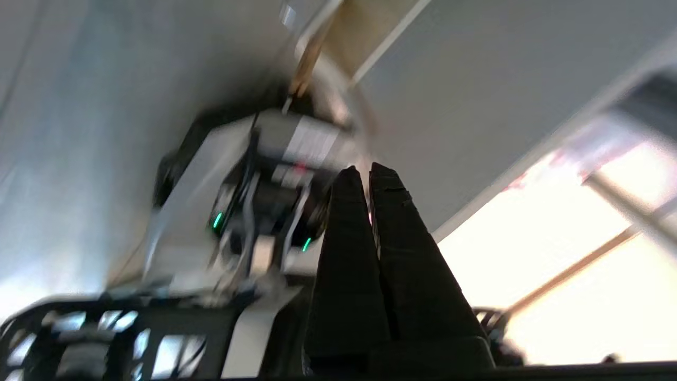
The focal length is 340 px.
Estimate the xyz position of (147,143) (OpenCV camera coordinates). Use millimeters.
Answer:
(-528, -146, 953)

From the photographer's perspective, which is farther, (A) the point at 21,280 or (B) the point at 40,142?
(A) the point at 21,280

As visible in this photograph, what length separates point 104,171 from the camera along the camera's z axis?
38.51 inches

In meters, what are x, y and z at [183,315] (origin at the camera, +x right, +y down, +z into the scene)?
(-0.192, 0.148, 0.425)

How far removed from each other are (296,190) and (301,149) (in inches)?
6.35

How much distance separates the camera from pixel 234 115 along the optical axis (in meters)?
0.76

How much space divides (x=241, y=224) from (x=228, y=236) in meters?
0.05

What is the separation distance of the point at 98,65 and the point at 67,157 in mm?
291

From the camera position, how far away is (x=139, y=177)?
1014 mm

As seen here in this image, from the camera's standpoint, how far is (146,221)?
3.699 ft

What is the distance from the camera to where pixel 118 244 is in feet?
3.80

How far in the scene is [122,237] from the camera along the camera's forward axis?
3.752ft

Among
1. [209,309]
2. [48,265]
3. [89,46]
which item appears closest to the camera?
[209,309]

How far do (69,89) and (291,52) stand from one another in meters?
0.54

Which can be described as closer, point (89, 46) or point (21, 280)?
point (89, 46)

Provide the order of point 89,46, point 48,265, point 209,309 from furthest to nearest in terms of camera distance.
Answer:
point 48,265 → point 89,46 → point 209,309

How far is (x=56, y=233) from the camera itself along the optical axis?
1.07 meters

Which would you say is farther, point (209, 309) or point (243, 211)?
point (243, 211)

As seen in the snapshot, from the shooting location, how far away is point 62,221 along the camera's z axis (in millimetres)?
1051

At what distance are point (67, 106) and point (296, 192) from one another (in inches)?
23.58

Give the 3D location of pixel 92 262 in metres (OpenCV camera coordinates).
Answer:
(-0.846, 0.231, 1.180)

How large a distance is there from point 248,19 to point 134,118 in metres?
0.40

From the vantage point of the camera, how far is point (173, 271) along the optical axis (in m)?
0.95
